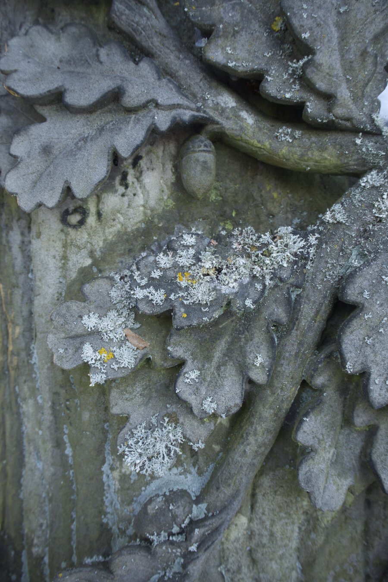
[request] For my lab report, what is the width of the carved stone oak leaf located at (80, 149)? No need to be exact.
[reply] My estimate is 43 mm.
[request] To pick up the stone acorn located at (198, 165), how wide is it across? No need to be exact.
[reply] It measures about 18 mm.
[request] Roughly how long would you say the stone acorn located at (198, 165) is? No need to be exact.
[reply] I make the stone acorn located at (198, 165) about 32 mm.
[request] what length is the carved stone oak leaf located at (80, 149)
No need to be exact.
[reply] Somewhere around 99 mm.
